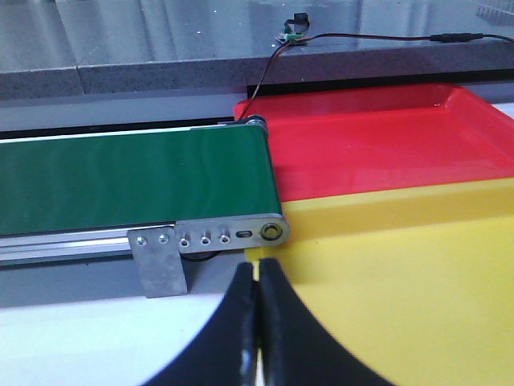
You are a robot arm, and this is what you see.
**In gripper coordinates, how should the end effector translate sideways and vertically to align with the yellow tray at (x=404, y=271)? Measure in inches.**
5 right, 4 down

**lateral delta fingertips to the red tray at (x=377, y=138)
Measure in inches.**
6 right

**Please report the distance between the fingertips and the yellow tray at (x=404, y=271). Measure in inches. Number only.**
9

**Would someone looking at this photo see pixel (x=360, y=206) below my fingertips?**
no

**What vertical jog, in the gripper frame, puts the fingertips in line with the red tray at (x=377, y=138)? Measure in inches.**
2 down

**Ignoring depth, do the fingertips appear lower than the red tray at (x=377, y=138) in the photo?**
yes

